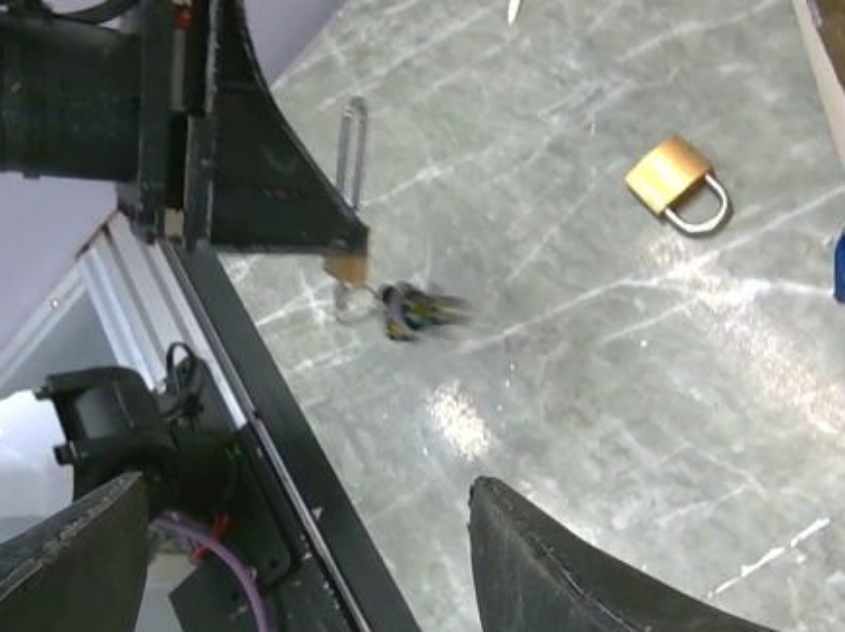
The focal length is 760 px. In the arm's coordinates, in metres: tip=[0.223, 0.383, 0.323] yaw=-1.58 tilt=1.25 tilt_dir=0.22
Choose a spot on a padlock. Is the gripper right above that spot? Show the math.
Padlock: at (675, 169)
Spot straight below the gripper: (668, 579)
Offset right in the image ≈ 0.035 m
Offset up in the image ≈ 0.218 m
Image right, in the arm's axes = (cos(yaw), sin(yaw)) = (cos(-1.58), sin(-1.58)) = (-0.009, -1.000)
Image up, in the arm's axes = (-sin(yaw), cos(yaw)) = (1.000, -0.009)
Move = offset right * image right + offset up * image up = 0.035 * (-0.009, -1.000) + 0.218 * (1.000, -0.009) = (0.218, -0.037) m
Target = tip + move = (0.223, 0.383) + (0.218, -0.037) = (0.441, 0.346) m
Length of the move = sqrt(0.218^2 + (-0.037)^2) = 0.221 m
Lined up (within 0.02 m)? 0.221 >= 0.02, so no
